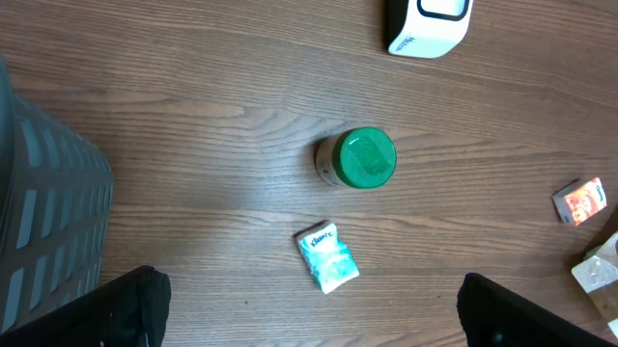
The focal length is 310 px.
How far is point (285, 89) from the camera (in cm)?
38.9
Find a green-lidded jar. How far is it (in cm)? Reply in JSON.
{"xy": [357, 153], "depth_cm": 32.1}
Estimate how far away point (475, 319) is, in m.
0.087
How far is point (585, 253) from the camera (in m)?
0.530
